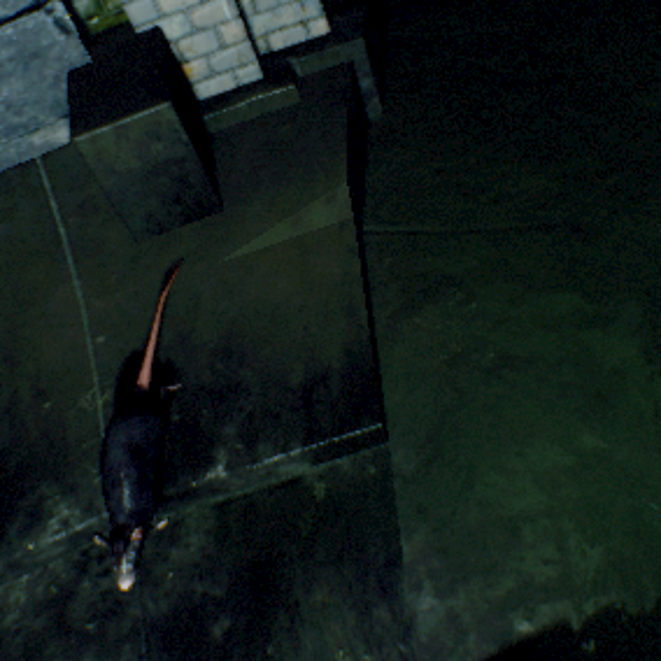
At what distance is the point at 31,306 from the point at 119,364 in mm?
427

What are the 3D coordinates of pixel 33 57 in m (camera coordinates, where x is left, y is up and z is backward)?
(0.99, 0.91, -2.32)

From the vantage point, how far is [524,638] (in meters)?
1.84

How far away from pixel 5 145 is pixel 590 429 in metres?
2.11

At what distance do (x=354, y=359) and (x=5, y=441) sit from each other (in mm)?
1107

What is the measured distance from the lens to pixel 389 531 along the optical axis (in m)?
2.00

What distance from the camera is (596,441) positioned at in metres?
2.08

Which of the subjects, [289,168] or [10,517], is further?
[289,168]

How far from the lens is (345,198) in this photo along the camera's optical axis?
2.43 metres

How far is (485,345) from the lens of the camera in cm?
231

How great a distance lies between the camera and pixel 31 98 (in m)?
2.43

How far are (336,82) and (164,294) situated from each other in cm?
105

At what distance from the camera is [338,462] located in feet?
7.05

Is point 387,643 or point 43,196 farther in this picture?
point 43,196

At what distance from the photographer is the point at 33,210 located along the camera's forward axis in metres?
2.57

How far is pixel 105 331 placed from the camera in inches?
95.3

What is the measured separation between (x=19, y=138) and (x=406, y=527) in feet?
5.99

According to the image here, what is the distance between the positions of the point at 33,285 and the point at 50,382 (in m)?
0.38

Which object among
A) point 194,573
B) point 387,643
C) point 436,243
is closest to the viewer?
point 387,643

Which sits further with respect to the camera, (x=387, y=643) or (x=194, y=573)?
(x=194, y=573)

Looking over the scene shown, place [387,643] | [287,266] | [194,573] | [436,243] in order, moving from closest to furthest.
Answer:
[387,643] < [194,573] < [287,266] < [436,243]

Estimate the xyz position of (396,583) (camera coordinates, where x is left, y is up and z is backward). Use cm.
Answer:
(-15, -60, -193)

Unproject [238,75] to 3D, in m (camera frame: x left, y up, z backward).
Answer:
(0.35, 0.96, -2.65)
